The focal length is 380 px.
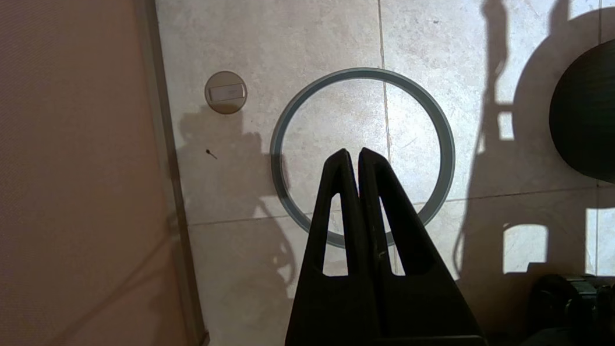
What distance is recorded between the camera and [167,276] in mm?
492

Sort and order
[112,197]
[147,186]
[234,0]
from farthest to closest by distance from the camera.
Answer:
1. [234,0]
2. [147,186]
3. [112,197]

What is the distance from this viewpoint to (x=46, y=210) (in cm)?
29.5

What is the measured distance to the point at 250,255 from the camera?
0.573 m

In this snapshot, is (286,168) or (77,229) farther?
(286,168)

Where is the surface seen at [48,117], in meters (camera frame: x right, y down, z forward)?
(-0.205, -0.044, 0.309)

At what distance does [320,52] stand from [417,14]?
0.467 feet

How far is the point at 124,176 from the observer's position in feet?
1.357

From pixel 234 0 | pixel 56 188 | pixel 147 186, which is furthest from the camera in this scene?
pixel 234 0

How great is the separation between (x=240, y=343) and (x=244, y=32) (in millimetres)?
463

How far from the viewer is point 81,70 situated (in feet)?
1.176

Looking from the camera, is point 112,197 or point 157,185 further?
point 157,185

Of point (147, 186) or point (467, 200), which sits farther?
point (467, 200)

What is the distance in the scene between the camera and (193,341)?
0.555 m

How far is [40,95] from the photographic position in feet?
0.993

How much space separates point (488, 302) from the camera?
1.899ft

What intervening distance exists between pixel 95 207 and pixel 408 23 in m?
0.443

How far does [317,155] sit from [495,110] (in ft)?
0.866

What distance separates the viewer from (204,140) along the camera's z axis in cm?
54.9

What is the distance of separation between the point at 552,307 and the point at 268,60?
51.3 cm

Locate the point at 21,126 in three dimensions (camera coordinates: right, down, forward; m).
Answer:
(-0.206, -0.033, 0.280)

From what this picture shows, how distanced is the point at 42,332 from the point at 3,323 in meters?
0.038

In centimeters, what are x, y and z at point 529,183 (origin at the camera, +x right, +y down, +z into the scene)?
(32.6, 1.6, 55.3)
